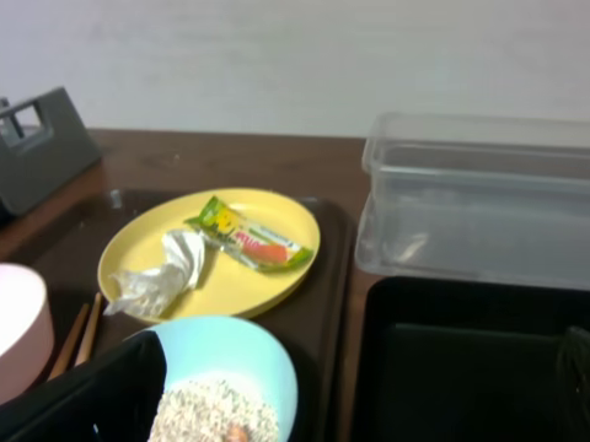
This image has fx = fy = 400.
> If this image were mirrored top-to-bottom, would the white tissue then be to the left or right of the snack wrapper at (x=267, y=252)?
left
> A crop window starts centred on the image; to bring it closer to the white tissue, should it slide right or left?
left
